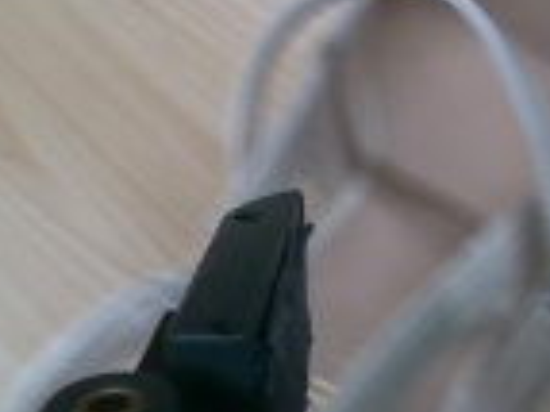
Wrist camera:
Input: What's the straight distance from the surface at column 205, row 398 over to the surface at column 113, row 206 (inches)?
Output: Close to 6.2 in.
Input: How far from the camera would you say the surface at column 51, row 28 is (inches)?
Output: Maybe 9.7 in.
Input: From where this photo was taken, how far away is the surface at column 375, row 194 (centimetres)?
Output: Maybe 21.7 cm.
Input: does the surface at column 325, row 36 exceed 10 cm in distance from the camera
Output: Yes
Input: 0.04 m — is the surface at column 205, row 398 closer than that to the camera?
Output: No
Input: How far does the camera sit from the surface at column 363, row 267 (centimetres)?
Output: 21.3 cm, roughly.
